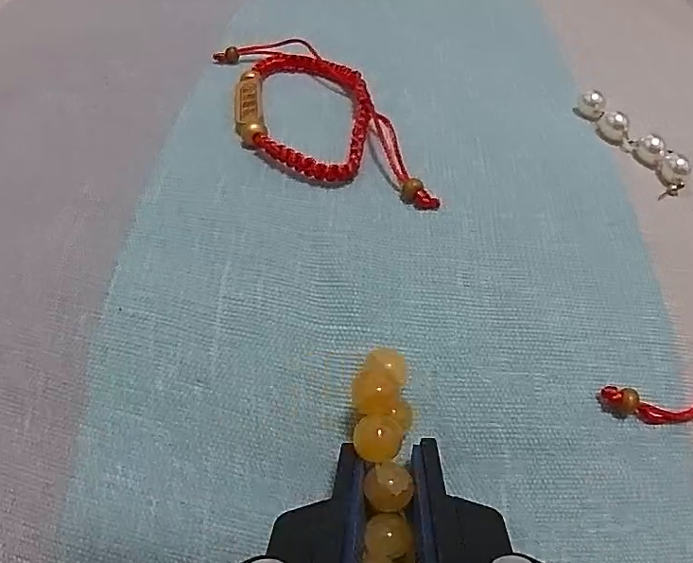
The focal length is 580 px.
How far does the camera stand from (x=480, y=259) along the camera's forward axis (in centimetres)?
15.1

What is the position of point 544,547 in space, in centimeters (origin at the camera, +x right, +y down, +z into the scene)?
(4.0, 5.4, 10.6)

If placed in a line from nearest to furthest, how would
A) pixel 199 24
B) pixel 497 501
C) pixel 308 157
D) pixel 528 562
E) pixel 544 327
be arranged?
1. pixel 528 562
2. pixel 497 501
3. pixel 544 327
4. pixel 308 157
5. pixel 199 24

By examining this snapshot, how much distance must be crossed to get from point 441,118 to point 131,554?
16.0 cm

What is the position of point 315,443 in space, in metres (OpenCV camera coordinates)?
(-0.007, 0.033, 0.117)

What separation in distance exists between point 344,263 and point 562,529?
8.2 cm

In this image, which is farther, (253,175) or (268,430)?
(253,175)

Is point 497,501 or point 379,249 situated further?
point 379,249

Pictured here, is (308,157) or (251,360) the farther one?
(308,157)

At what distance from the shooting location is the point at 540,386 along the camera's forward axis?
128mm

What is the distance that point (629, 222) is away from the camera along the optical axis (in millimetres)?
165

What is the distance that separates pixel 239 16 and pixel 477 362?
19.1cm

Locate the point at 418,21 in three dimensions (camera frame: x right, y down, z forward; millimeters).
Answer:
(31, -119, 246)

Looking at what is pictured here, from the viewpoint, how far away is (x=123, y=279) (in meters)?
0.141

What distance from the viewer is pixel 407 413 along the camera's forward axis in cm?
11.9

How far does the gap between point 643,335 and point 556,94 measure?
115mm

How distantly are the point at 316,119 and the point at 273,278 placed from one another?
0.221 feet

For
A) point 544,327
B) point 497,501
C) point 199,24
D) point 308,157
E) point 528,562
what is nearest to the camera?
point 528,562

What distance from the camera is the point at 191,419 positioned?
0.390 ft

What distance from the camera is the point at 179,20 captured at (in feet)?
0.773

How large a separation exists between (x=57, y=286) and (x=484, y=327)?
0.109m

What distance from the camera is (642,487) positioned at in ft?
0.372

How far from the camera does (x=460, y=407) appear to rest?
125 millimetres
